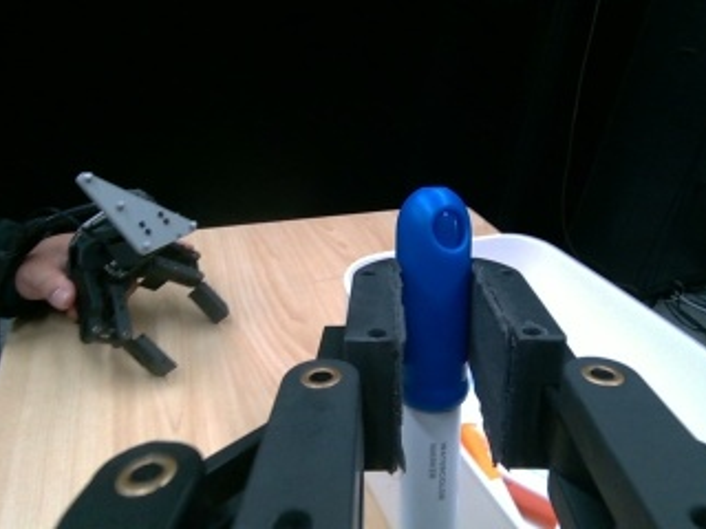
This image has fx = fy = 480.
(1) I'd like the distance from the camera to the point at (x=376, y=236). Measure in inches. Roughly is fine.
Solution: 26 in from the camera.
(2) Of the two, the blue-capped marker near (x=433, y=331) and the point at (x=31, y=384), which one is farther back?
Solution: That's the point at (x=31, y=384).
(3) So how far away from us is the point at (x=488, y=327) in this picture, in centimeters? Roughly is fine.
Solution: 9 cm or so.
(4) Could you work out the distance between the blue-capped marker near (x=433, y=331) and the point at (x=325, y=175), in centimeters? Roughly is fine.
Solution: 109 cm or so.
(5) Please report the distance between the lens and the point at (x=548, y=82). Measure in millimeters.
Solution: It's about 1304 mm away.
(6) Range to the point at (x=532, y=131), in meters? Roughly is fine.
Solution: Around 1.38 m.
